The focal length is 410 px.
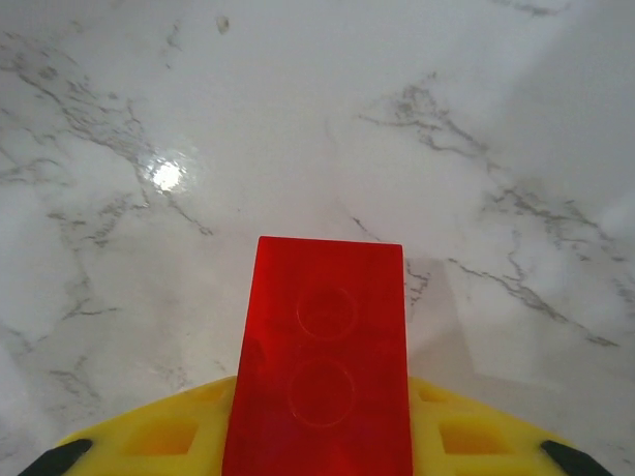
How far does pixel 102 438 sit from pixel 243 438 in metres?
0.022

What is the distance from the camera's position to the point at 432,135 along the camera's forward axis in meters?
0.111

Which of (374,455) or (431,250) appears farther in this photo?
(431,250)

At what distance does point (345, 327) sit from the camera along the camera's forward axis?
78mm

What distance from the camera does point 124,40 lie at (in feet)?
0.400

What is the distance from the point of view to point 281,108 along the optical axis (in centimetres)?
11.6

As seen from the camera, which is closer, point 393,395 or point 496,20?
point 393,395

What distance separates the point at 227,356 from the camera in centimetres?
11.7

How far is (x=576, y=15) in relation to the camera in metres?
0.106

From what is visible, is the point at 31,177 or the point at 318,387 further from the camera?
the point at 31,177

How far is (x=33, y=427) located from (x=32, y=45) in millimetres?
119

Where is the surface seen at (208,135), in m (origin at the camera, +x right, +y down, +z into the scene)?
(-0.032, -0.030, 0.118)

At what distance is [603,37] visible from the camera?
106 millimetres

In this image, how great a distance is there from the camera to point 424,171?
111 millimetres

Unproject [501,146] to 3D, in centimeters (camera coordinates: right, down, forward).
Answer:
(4.9, -2.4, 10.8)

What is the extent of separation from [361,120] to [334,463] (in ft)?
0.277

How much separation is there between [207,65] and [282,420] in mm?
99

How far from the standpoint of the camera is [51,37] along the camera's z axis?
0.410 feet

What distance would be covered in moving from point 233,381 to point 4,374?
0.090m

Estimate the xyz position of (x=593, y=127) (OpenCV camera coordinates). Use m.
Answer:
(0.072, -0.029, 0.106)

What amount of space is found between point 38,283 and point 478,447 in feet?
0.423
